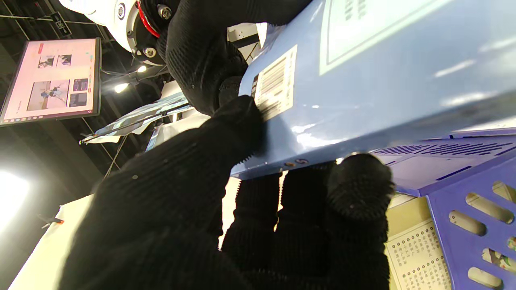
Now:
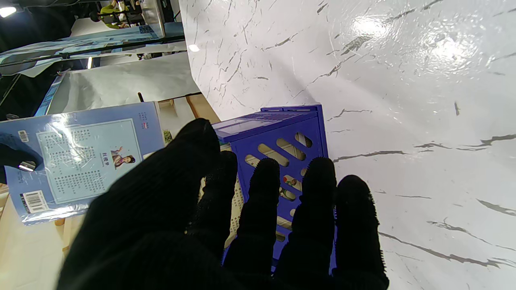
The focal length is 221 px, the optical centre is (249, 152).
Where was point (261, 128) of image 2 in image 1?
[468, 170]
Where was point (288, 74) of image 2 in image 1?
hidden
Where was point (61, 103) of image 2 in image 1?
hidden
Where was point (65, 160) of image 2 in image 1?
hidden
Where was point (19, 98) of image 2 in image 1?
[127, 151]
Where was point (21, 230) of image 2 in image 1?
hidden
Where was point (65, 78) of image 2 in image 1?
[160, 131]
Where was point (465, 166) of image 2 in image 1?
out of view
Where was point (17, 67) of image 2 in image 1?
[130, 128]
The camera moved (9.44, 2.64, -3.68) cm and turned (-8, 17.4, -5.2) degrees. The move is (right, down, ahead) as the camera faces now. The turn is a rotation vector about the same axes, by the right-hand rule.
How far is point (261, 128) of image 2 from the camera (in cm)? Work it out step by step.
Same point in image 1: (468, 170)
Lens distortion: small
With the camera's turn undone = (468, 170) rotated by (8, -17.4, 5.2) degrees = (362, 152)
Parallax in x = 362 - 261 = 101 px
Pixels from centre = 362 - 249 = 113 px
Depth = (focal length * move right - pixels from centre * move ahead) / parallax = (221 * 9.44 - 113 * (-3.68)) / 101 = (2086.24 - (-415.84)) / 101 = 2502.08 / 101 = 24.8 cm
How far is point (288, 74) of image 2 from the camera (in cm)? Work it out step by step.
Same point in image 1: hidden, so can't triangulate
Depth by eye: about 30.8 cm
